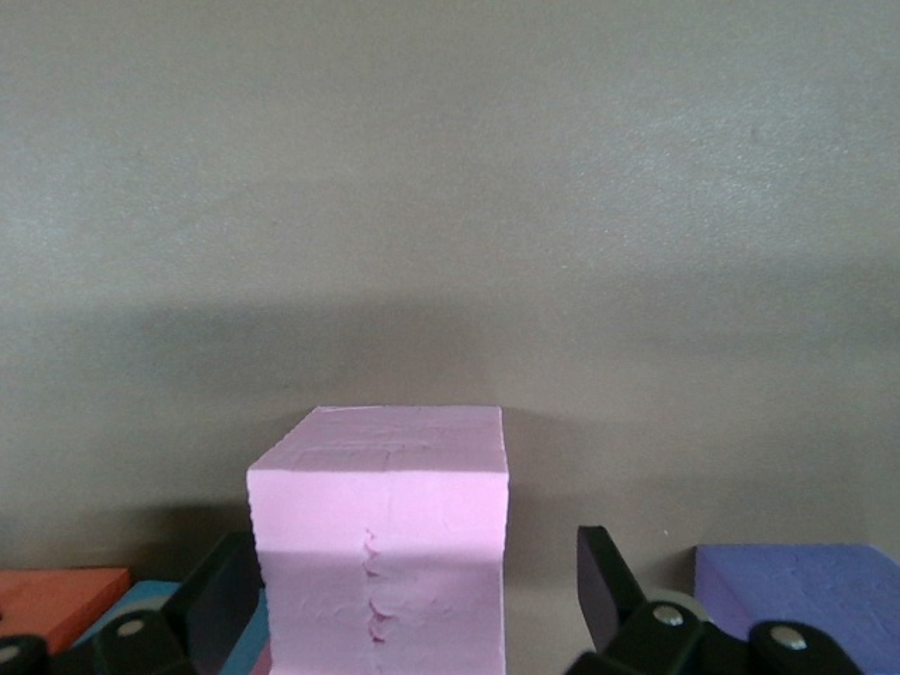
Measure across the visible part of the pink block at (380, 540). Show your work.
Real span ≈ 6.2 cm
Opposite edges: (255, 540), (505, 540)
Span in pixels = 505 - 255 = 250 px
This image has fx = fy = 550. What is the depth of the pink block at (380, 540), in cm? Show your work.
Depth = focal length * real span / span in pixels = 550 * 6.2 / 250 = 13.6 cm
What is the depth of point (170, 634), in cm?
10.1
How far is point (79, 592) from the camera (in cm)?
18.7
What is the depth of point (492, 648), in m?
0.134
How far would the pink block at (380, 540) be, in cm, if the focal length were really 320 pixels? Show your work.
Depth = focal length * real span / span in pixels = 320 * 6.2 / 250 = 7.9 cm
